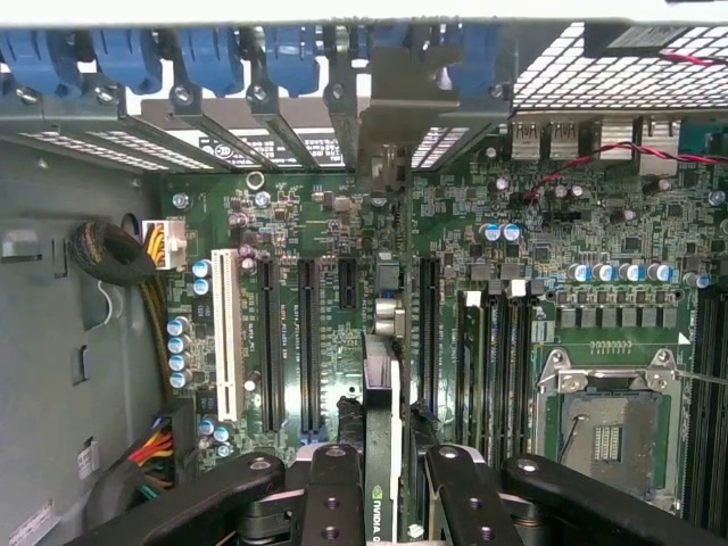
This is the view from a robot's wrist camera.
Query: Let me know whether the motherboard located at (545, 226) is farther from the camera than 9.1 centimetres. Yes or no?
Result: Yes
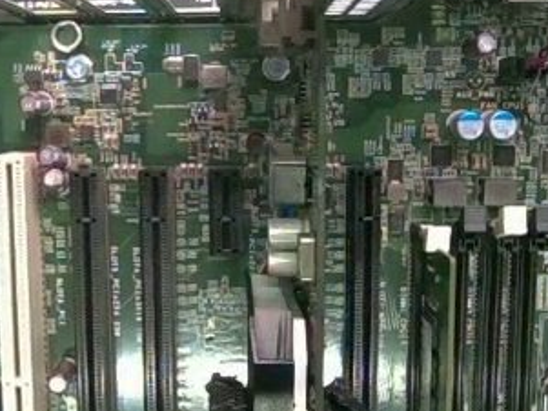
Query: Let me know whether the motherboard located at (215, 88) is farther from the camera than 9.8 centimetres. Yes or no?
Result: Yes
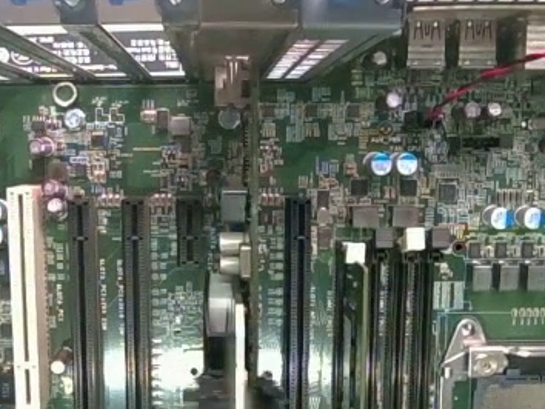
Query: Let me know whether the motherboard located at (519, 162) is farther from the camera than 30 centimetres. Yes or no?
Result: No
